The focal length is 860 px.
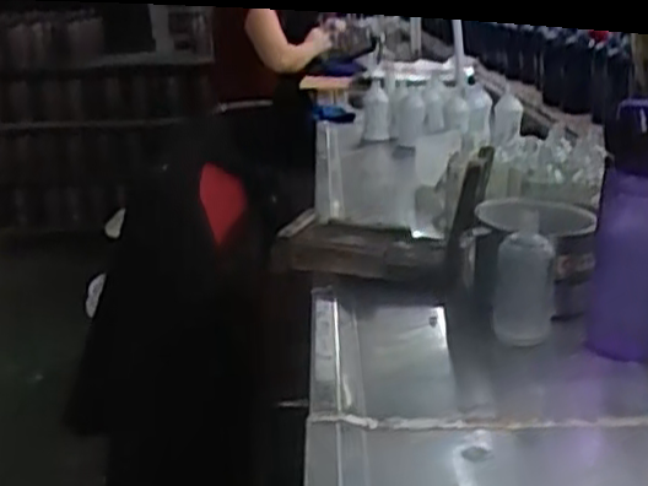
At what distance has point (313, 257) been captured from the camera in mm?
968

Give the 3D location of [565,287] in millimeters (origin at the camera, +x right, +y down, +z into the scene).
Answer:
(244, 45, 855)

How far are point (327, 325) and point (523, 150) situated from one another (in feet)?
1.760

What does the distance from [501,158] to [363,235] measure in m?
0.255

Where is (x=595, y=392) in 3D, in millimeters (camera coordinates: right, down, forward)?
(238, 131, 739)

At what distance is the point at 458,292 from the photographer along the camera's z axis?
967 mm

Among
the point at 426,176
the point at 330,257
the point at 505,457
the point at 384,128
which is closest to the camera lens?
the point at 505,457

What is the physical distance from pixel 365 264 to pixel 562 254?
23.2cm

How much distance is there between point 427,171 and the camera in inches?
59.88

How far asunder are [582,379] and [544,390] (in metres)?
0.035

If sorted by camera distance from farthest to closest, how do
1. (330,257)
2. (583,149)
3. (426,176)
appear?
(426,176) → (583,149) → (330,257)

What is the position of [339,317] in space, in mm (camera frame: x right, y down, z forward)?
(16, 75, 869)

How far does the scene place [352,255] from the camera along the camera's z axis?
988 mm

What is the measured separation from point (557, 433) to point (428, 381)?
142mm

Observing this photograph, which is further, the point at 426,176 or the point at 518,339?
the point at 426,176

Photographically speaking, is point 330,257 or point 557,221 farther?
point 330,257

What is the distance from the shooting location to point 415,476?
1.953 ft

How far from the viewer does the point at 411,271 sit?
3.228 feet

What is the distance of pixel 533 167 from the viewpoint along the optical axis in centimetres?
106.9

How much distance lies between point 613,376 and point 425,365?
16.7cm

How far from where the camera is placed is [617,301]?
0.785 meters

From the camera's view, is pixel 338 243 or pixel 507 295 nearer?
pixel 507 295

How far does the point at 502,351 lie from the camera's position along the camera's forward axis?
77.9cm
